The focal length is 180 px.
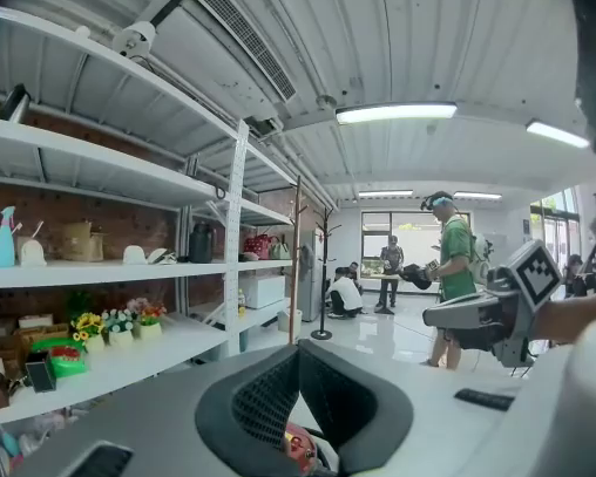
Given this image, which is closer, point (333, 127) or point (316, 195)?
point (333, 127)

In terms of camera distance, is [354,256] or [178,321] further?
[354,256]

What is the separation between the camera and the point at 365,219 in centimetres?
542.4

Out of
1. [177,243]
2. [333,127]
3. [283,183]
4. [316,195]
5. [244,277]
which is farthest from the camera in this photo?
[316,195]

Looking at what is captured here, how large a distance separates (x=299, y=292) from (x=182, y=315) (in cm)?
178.7

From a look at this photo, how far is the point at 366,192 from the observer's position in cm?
381.6

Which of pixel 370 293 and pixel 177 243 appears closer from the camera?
pixel 177 243

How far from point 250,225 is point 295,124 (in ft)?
4.541

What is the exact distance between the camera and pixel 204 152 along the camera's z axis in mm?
1286

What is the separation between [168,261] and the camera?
69.1 centimetres

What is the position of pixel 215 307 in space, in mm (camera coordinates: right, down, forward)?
(-738, 602, 1410)

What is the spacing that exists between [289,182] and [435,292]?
18.096 ft

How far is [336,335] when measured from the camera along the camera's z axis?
7.068ft

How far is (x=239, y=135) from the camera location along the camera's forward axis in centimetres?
107.3

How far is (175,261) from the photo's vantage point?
71.8 cm

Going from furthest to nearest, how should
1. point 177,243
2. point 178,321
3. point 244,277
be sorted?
1. point 244,277
2. point 177,243
3. point 178,321

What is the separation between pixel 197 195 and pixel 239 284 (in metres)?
0.856

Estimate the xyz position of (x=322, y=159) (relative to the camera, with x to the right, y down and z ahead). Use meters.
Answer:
(0.444, -1.478, 3.213)

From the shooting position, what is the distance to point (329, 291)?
2.955 metres

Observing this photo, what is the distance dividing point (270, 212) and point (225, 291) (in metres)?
0.718

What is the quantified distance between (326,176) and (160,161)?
332.3cm

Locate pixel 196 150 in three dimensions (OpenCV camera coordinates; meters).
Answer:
(-0.763, -0.684, 1.194)

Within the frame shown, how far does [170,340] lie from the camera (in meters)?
0.742
